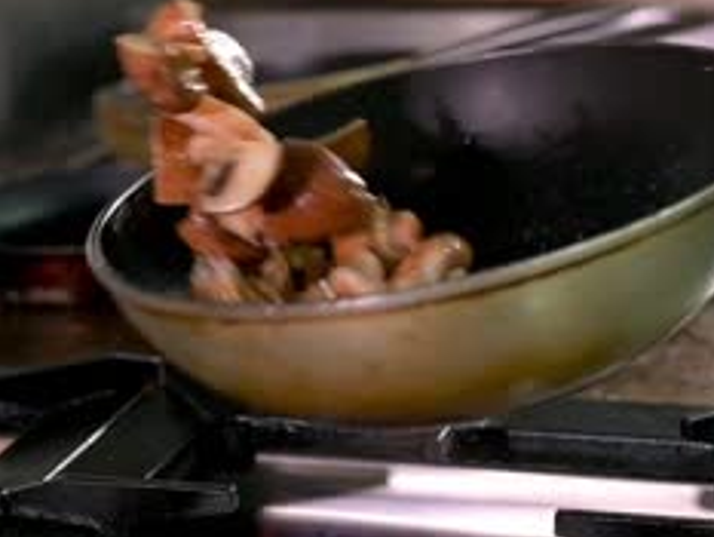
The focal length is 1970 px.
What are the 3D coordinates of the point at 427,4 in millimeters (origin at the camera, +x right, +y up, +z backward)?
(55, 206, -1539)

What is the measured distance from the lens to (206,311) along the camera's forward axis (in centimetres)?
64

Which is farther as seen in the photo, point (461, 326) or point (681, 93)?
point (681, 93)

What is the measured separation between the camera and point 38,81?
4.72ft

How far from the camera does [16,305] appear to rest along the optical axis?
1.07 m

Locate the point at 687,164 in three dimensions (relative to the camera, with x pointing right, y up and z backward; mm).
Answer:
(136, 43, -813)

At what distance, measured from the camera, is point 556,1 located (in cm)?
150

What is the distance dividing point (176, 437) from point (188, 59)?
0.54 ft

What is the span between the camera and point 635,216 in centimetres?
83

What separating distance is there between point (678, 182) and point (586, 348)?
17 centimetres

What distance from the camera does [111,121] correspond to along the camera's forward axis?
1224 millimetres

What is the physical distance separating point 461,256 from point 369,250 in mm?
37

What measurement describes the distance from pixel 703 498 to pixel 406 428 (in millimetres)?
165

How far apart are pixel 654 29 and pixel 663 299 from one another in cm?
57

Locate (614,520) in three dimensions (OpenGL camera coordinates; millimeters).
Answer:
(91, -88, -696)

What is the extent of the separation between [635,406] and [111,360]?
23 cm

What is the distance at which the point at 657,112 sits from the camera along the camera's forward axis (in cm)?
84

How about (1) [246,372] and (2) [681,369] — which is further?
(2) [681,369]

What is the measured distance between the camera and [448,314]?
24.8 inches

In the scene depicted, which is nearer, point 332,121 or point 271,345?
point 271,345

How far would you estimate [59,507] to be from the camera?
28.7 inches
